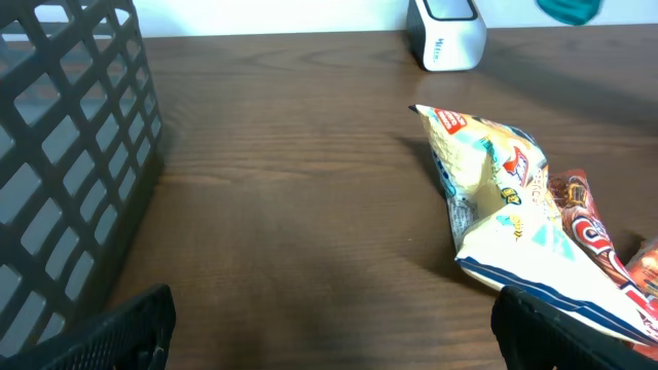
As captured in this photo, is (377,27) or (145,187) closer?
(145,187)

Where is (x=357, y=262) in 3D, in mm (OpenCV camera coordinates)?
(20, 59, 256)

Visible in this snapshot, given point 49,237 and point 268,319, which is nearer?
point 49,237

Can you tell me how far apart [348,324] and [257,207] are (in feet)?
0.411

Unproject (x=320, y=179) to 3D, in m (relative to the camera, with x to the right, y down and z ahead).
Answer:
(-0.011, -0.006, 0.317)

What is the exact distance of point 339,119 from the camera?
1.265 ft

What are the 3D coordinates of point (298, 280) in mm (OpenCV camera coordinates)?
(-24, 69, 244)

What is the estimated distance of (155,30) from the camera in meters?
0.530

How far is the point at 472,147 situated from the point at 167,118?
32.3cm

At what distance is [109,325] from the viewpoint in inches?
2.82

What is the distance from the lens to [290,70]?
46.3cm

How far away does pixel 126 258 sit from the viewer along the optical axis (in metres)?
0.251

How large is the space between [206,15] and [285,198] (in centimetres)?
39.5

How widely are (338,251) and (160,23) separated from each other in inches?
19.33

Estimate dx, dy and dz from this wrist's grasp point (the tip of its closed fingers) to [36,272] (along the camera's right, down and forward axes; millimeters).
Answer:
(-132, 6, 54)

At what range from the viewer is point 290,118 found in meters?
0.384

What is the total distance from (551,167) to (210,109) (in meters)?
0.379

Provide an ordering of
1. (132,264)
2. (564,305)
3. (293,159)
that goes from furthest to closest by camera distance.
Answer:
(293,159)
(132,264)
(564,305)

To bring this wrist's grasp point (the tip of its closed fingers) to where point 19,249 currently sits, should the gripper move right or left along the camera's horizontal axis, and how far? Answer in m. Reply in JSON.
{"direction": "left", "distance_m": 0.130}

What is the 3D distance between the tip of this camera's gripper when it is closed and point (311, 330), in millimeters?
138

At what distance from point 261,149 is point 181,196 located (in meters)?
0.091

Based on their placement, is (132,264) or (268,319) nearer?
(268,319)

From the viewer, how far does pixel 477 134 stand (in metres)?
0.256

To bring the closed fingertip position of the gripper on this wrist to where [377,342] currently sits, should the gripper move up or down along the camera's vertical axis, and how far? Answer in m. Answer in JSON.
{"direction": "down", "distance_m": 0.068}

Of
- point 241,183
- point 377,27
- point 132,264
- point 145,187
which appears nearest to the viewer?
point 132,264

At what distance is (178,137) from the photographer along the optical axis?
13.92 inches

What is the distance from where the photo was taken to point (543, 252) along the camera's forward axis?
0.612ft
